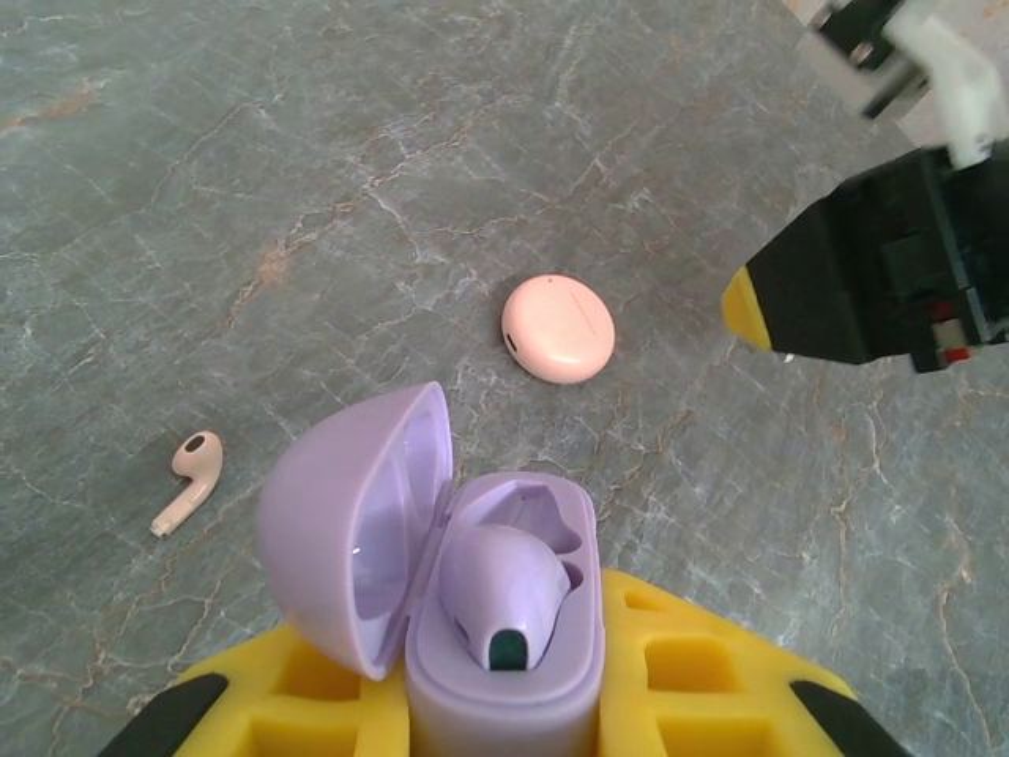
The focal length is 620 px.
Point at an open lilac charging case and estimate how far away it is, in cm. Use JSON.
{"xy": [502, 631], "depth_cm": 5.6}
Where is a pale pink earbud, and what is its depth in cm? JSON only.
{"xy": [204, 473], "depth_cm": 19.0}
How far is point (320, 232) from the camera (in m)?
0.26
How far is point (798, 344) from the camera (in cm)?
23.1
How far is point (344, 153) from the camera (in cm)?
28.1
